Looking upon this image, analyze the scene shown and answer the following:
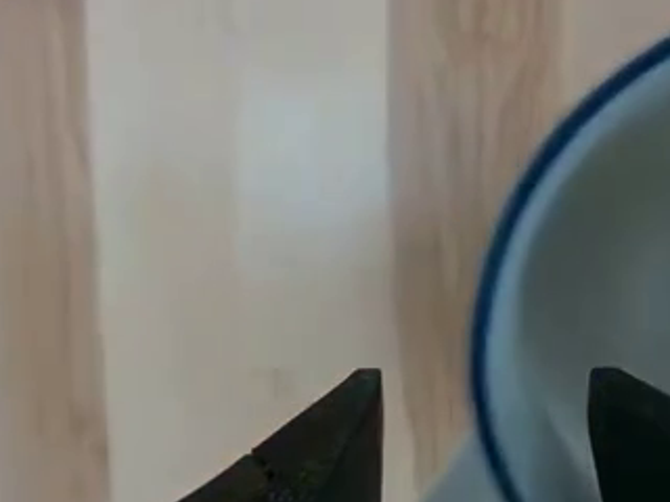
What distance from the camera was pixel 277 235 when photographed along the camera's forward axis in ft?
0.588

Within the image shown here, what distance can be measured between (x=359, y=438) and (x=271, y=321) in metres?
0.100

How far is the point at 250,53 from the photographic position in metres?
0.178

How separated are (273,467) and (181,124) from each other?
129 millimetres

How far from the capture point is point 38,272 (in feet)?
0.638

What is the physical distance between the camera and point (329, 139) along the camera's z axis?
0.574 feet

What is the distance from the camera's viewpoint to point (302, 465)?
0.236 ft

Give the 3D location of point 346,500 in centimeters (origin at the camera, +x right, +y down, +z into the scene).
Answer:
(0.1, 2.8, 7.5)

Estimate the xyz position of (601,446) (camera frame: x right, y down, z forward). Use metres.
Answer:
(0.038, 0.028, 0.092)

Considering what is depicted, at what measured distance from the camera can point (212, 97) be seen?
0.181m

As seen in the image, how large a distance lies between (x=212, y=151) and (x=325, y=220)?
0.113 feet

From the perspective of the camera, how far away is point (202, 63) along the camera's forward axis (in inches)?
7.12

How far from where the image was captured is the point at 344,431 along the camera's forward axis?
0.080 m

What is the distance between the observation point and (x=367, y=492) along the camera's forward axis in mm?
86

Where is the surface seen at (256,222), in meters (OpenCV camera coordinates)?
(-0.020, -0.007, 0.180)
